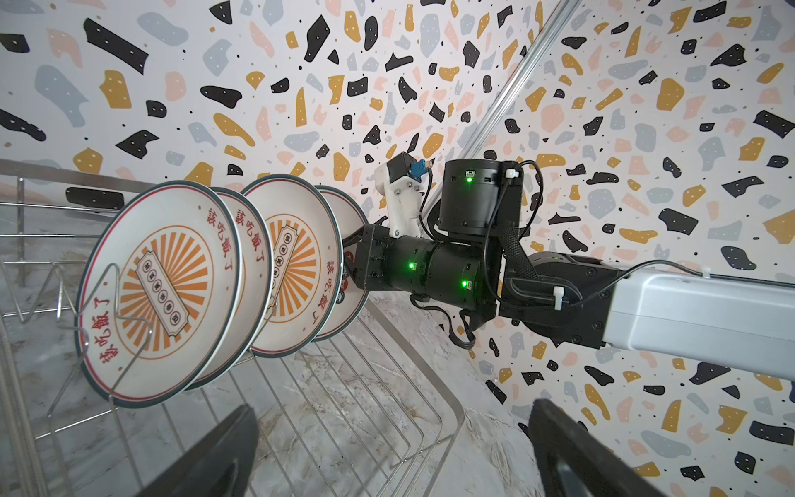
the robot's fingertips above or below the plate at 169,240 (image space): below
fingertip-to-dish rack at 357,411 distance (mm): 326
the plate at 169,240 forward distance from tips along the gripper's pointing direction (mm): 182
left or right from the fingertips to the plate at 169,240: left
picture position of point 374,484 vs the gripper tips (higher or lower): lower
